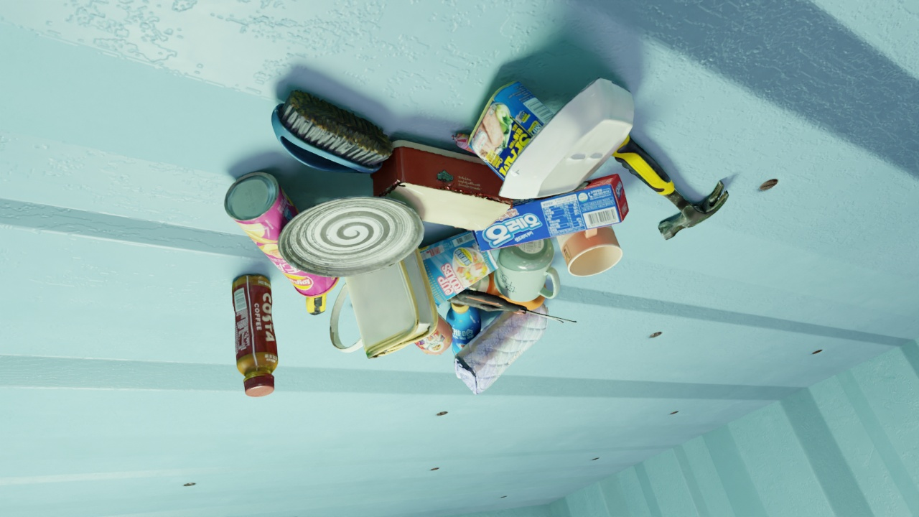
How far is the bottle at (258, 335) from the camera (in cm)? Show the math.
Opposite edges: (248, 274), (261, 396)
Real size across the line of sight: about 17.7 cm
Apparent size = sqrt((261 - 248)^2 + (396 - 274)^2) = 123 px
Focal length: about 660 px
Depth = focal length * real size / apparent size = 660 * 17.7 / 123 = 95.0 cm
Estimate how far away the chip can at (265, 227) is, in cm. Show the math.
Opposite edges: (235, 181), (332, 289)
Real size across the line of sight: about 18.8 cm
Apparent size = sqrt((332 - 235)^2 + (289 - 181)^2) = 145 px
Depth = focal length * real size / apparent size = 660 * 18.8 / 145 = 85.6 cm
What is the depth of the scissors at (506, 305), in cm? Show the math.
Opposite edges: (450, 298), (577, 322)
Real size across the line of sight: about 20.9 cm
Apparent size = sqrt((577 - 450)^2 + (322 - 298)^2) = 129 px
Depth = focal length * real size / apparent size = 660 * 20.9 / 129 = 106.9 cm
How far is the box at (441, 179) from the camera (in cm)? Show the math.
Opposite edges: (371, 175), (511, 206)
Real size across the line of sight: about 18.0 cm
Apparent size = sqrt((511 - 371)^2 + (206 - 175)^2) = 143 px
Depth = focal length * real size / apparent size = 660 * 18.0 / 143 = 83.1 cm
